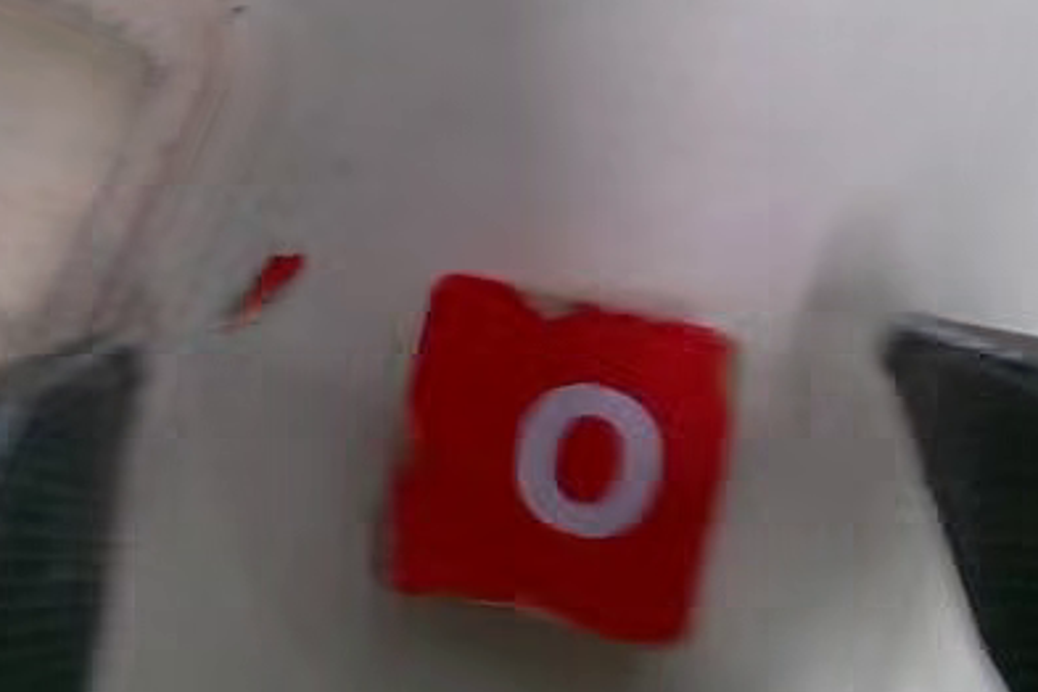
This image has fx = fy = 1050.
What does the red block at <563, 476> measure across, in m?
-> 0.030 meters
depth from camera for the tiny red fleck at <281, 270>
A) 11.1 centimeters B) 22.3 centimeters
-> A
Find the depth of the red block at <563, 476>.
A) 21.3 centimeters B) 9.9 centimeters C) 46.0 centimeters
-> B
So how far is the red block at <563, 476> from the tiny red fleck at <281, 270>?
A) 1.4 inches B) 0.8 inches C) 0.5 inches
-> A
